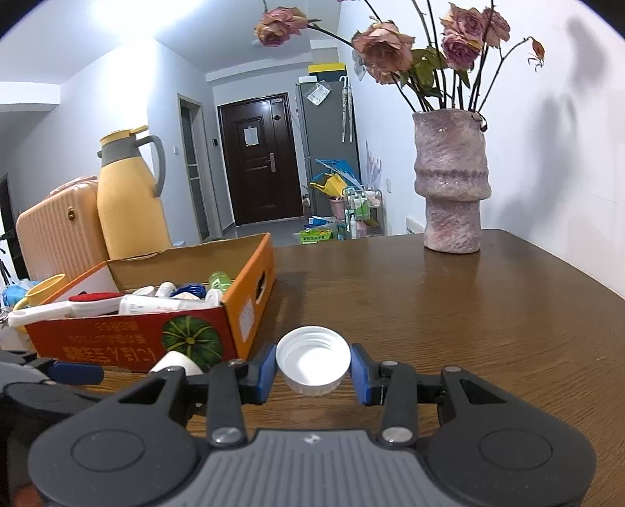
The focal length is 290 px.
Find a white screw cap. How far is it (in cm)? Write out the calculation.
Pixel: (313, 361)
Edge pixels: (282, 375), (347, 343)
Size in the image = √((347 - 282)² + (375 - 343)²) = 72 px
Physical size ≈ 3.7 cm
Depth = focal length × physical size / size in the image = 290 × 3.7 / 72 = 14.9 cm
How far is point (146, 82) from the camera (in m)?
2.026
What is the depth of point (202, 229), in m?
3.747
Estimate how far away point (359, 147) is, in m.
2.595
